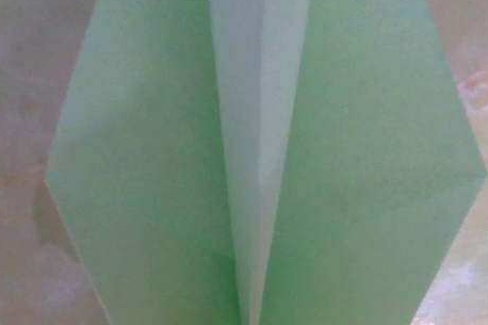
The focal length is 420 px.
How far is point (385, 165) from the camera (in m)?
0.111
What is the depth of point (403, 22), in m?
0.108
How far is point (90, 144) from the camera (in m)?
0.100
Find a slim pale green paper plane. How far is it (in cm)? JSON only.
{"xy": [265, 173], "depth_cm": 10.4}
